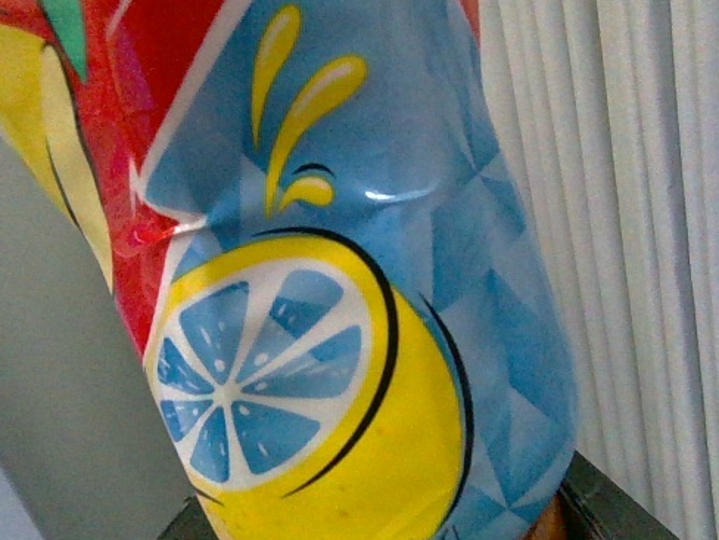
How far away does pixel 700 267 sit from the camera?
0.383 meters

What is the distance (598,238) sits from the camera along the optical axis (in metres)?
0.468

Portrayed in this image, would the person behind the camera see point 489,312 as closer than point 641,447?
Yes

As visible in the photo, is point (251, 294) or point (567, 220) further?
point (567, 220)

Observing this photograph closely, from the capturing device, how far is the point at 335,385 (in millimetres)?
60

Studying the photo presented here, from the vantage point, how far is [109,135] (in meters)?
0.060

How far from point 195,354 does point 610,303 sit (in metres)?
0.476

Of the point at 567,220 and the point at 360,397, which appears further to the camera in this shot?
the point at 567,220

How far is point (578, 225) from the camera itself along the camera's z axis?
0.485 metres

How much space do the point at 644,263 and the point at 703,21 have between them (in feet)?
0.545

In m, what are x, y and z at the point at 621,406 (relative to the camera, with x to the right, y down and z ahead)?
(0.232, 0.121, 0.517)

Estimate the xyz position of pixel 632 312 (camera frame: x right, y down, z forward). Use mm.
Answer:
(213, 33, 458)

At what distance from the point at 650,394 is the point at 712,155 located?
213mm

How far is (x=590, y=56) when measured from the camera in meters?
0.407

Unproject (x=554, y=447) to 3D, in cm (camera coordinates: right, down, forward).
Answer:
(2.3, 2.1, 7.0)

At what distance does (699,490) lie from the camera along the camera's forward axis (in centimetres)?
46.3

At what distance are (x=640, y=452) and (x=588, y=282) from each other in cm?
16.3

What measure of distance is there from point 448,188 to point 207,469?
4.1cm

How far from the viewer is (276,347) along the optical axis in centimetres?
6.1

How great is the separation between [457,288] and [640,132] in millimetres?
379

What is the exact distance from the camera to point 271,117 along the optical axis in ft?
0.196
